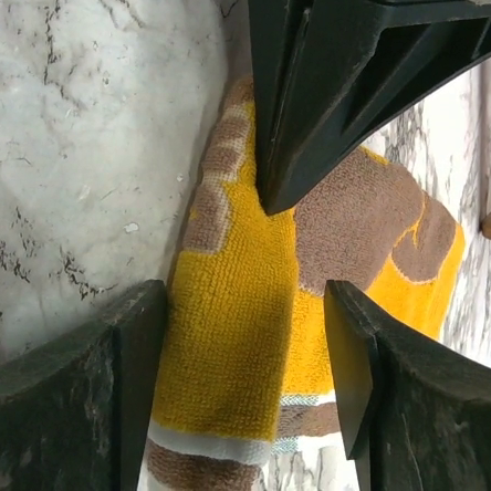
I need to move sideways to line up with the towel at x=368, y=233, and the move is 5.4 cm right.
